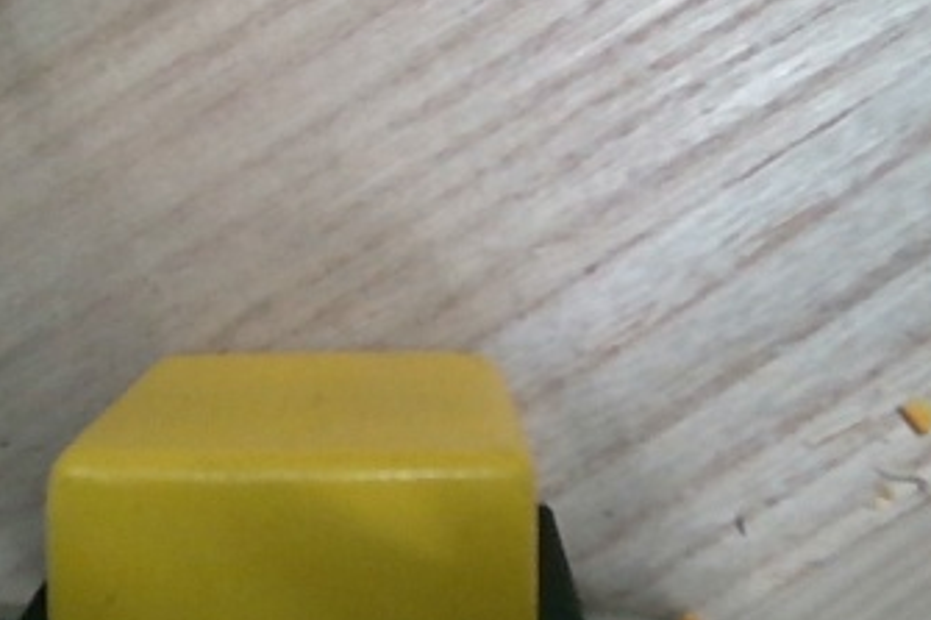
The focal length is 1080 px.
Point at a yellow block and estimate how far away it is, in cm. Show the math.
Location: (293, 540)
Endpoints: (51, 593), (534, 593)
Size in the image = 534 − 51 = 483 px
Physical size ≈ 4.9 cm
Depth = focal length × physical size ÷ size in the image = 1080 × 4.9 ÷ 483 = 11.0 cm
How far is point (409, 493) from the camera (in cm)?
10.6
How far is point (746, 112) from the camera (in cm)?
15.2
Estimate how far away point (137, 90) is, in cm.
15.3
